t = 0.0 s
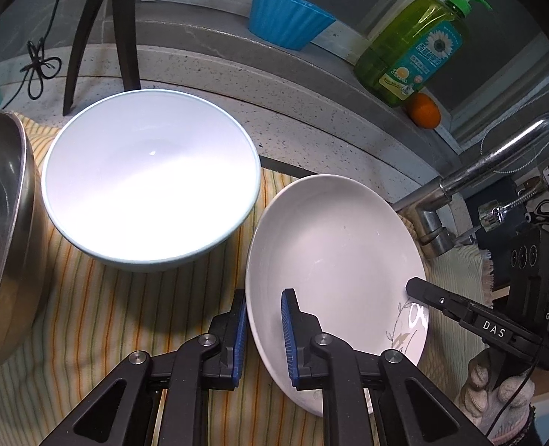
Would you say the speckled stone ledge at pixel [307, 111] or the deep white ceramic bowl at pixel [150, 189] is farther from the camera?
The speckled stone ledge.
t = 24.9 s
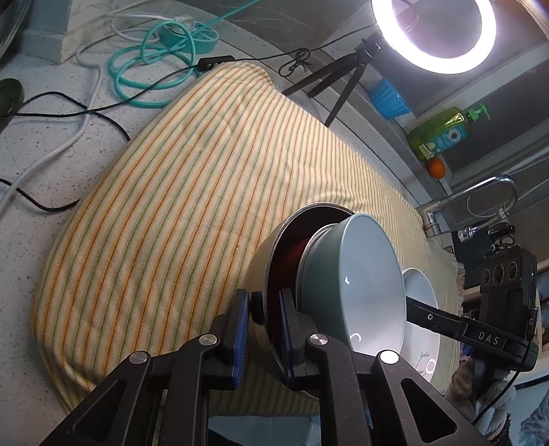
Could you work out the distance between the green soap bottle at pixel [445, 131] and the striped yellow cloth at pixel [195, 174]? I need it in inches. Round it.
Approx. 25 in.
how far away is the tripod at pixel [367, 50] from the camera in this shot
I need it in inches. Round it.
Approx. 12 in.
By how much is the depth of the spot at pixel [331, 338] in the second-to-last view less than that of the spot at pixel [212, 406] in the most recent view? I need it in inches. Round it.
2 in.
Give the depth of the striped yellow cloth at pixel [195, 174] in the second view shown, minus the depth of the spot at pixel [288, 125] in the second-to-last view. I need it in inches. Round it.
-4 in.
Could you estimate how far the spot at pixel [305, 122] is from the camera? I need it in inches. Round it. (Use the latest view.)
Approx. 13 in.
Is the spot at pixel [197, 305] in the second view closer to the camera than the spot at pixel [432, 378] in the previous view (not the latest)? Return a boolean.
True
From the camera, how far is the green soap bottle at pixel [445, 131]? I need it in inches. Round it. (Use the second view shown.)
Approx. 18 in.
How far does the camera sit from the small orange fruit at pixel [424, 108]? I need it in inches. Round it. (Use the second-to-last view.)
Approx. 12 in.
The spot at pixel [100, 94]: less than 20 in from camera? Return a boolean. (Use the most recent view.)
True
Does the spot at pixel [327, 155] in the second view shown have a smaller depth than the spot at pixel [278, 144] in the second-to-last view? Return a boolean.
False
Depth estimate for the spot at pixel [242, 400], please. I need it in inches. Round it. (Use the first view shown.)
Approx. 4 in.
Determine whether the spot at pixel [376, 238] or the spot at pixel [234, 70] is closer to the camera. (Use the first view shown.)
The spot at pixel [376, 238].
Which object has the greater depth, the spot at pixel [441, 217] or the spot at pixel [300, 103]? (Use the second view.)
The spot at pixel [441, 217].
